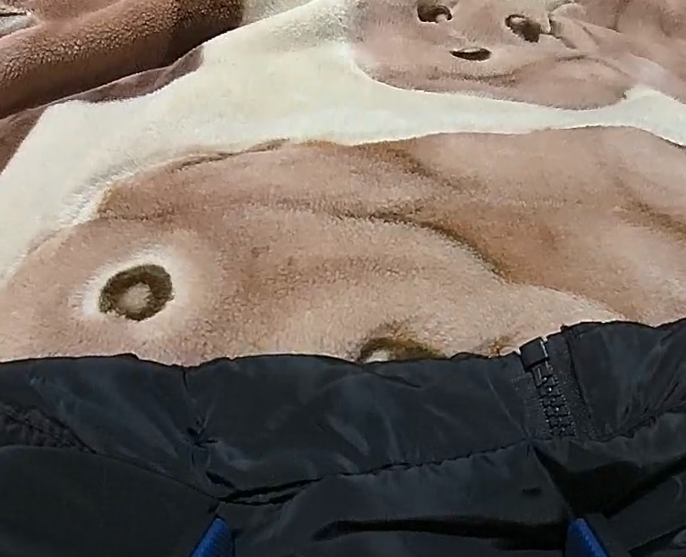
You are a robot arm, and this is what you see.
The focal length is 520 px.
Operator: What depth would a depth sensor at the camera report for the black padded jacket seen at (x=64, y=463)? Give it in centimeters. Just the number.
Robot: 11.9
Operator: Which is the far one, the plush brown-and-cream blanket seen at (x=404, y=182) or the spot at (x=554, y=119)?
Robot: spot at (x=554, y=119)
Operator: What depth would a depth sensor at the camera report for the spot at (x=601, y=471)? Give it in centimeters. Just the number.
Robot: 10.2
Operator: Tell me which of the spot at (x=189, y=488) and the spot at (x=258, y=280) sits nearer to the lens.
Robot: spot at (x=189, y=488)
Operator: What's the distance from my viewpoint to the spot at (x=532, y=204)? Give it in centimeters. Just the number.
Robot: 22.2
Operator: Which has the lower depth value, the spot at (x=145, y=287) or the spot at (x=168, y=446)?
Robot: spot at (x=168, y=446)
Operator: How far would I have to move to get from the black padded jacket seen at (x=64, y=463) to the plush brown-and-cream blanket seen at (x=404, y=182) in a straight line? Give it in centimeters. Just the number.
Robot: 17.7
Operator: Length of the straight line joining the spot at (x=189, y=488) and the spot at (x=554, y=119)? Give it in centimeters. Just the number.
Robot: 28.1
